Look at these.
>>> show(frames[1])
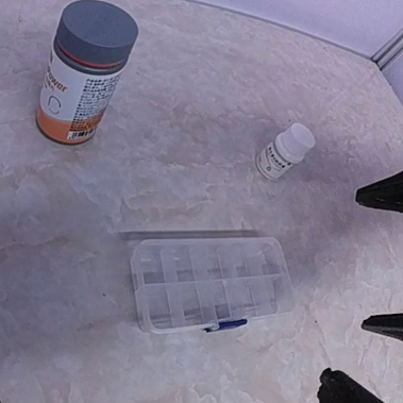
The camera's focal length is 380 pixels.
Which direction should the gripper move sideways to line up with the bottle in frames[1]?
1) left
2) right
2) right

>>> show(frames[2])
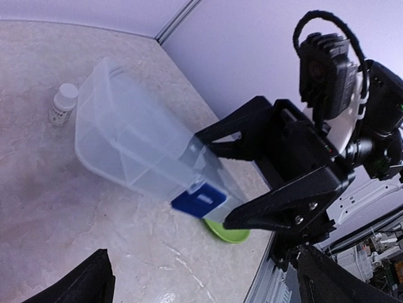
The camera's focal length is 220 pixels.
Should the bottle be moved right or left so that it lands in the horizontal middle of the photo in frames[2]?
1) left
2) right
2) right

